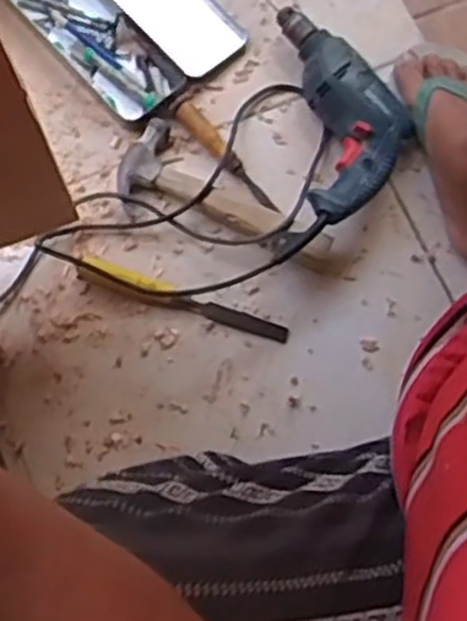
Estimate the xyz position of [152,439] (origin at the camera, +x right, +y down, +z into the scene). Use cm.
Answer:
(-8.6, 13.7, 85.9)

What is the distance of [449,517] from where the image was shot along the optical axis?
392 mm

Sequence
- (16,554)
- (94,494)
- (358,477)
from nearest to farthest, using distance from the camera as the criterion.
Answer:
1. (16,554)
2. (94,494)
3. (358,477)

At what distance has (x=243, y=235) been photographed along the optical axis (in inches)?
35.86

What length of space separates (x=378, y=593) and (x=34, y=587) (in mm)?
214

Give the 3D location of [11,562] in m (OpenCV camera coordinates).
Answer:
(-0.082, 0.094, 0.296)

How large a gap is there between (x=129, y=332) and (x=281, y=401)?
180 mm

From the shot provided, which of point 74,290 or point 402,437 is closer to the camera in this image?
point 402,437

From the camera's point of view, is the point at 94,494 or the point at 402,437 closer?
the point at 94,494

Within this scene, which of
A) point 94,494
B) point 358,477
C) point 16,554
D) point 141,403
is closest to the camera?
point 16,554

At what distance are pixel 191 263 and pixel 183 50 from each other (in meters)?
0.263

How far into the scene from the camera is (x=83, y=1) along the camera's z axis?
3.173 feet

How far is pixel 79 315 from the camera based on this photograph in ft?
2.882

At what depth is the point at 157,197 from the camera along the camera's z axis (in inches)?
35.91

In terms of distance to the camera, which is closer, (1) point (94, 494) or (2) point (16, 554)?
(2) point (16, 554)

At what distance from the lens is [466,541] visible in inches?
14.41

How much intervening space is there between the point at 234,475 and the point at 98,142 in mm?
572

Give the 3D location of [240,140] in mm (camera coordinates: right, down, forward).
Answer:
(8, -199, 946)

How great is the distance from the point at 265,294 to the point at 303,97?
0.247 metres

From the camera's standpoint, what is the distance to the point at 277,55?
0.989 metres

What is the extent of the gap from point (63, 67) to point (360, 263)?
423 mm

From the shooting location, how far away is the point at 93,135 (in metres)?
0.946

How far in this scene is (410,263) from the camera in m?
0.932
